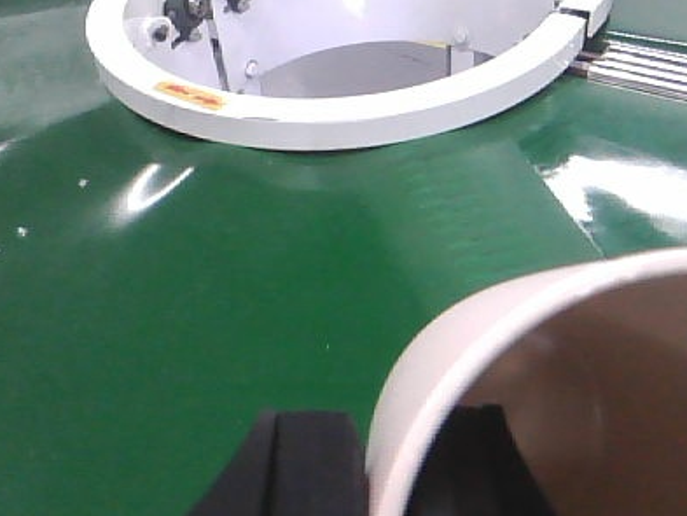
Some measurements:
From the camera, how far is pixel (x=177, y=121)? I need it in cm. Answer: Roughly 83.5 centimeters from the viewpoint.
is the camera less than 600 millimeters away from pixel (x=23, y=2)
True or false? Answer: False.
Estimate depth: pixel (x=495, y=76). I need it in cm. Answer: Maybe 80.9 centimeters.
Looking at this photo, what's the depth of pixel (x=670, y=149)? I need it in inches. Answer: Around 30.0 inches.
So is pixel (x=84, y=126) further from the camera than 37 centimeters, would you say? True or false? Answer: True.
